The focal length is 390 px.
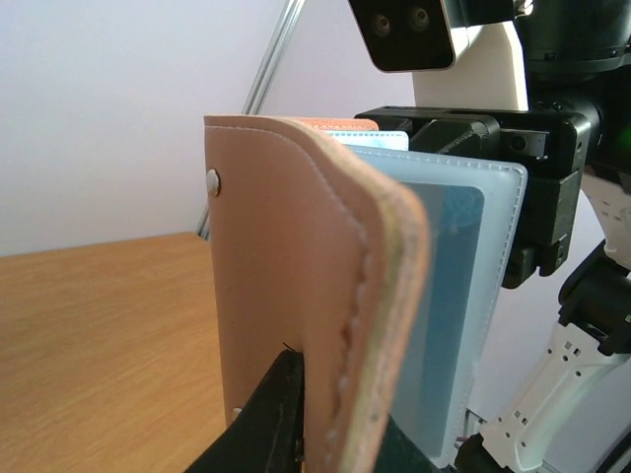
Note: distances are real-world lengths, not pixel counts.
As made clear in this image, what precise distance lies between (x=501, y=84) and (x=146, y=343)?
597 millimetres

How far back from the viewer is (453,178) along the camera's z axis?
100 millimetres

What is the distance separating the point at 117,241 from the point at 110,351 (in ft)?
1.07

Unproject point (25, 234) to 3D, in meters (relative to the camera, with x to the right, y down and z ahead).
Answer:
(-0.481, 0.001, 0.640)

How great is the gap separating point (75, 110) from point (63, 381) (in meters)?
0.41

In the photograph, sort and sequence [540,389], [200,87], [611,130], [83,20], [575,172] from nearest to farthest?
[575,172], [611,130], [540,389], [83,20], [200,87]

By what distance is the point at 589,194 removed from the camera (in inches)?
11.88

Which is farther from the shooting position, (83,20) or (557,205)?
(83,20)

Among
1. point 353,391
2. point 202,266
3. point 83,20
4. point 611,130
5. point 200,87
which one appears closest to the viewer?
point 353,391

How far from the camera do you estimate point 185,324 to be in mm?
673

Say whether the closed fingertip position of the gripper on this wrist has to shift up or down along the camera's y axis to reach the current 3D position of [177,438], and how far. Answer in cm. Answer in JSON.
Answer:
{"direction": "down", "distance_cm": 22.0}

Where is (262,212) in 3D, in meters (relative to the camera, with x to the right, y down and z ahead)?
(-0.013, -0.005, 0.098)

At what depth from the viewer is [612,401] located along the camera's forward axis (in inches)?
27.19

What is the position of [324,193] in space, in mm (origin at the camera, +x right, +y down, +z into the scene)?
(2, -8, 76)

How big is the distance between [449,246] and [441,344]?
1.23 inches

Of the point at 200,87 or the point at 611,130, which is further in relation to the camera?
the point at 200,87

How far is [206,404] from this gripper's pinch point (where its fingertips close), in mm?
514

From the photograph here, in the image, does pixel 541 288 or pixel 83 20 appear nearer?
pixel 83 20

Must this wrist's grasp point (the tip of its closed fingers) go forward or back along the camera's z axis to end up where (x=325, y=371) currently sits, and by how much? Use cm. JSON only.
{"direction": "back", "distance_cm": 2.1}

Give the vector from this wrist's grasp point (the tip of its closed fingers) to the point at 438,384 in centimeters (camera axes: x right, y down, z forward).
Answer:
(3.9, 1.3, 2.4)

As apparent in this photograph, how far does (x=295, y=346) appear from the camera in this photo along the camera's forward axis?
0.09 metres

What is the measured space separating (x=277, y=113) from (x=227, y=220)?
86.8cm

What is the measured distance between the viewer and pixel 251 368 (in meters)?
0.12

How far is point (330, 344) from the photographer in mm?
74

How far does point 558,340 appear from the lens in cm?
43.2

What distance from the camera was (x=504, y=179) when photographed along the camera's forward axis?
4.02 inches
